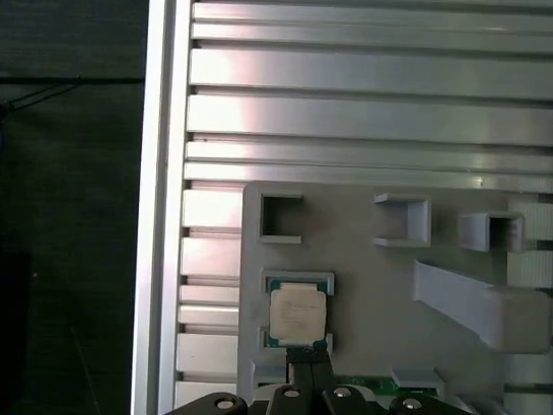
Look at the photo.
**Question:** From the camera, how far is the spot at (144, 262)?
1) 33 millimeters
2) 337 millimeters
3) 156 millimeters
4) 72 millimeters
**Answer:** 2

**Question:** How much distance separates the camera from the fixture at (367, 287)?
1) 159 millimeters
2) 77 millimeters
3) 326 millimeters
4) 38 millimeters
**Answer:** 3

**Question:** What depth does the camera see the spot at (266, 289) at?
1) 316 millimeters
2) 496 millimeters
**Answer:** 1

